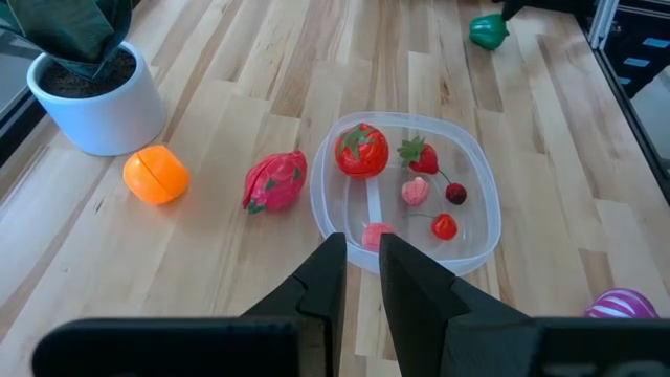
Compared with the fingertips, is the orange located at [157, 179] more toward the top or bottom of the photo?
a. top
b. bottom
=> a.
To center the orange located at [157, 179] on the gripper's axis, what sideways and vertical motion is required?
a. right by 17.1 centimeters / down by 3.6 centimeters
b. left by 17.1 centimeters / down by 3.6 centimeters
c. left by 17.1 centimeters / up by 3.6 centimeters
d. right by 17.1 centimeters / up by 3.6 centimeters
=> b.
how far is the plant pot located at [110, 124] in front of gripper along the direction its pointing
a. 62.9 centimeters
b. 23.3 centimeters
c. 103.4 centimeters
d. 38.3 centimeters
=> b.
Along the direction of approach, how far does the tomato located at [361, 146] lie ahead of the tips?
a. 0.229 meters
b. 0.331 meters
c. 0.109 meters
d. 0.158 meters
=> a.
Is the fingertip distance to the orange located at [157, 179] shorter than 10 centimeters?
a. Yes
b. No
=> b.
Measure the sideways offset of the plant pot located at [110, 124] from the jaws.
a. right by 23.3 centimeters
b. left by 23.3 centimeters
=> b.
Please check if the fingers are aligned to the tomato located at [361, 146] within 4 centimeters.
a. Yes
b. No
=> a.
